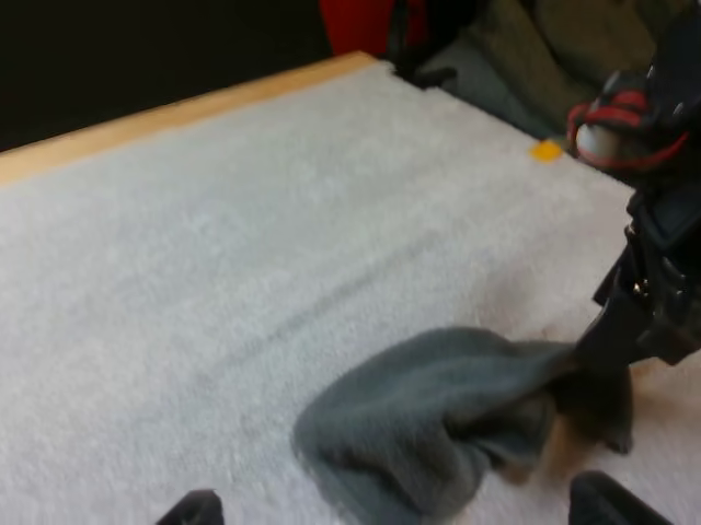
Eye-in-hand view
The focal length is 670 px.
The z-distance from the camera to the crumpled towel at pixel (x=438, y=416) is 0.389 m.
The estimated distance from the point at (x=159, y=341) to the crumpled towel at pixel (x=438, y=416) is 0.197 m.
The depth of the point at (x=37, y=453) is 0.388 m.
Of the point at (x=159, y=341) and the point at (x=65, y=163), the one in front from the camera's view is the point at (x=159, y=341).
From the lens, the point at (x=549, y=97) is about 0.747 m away.
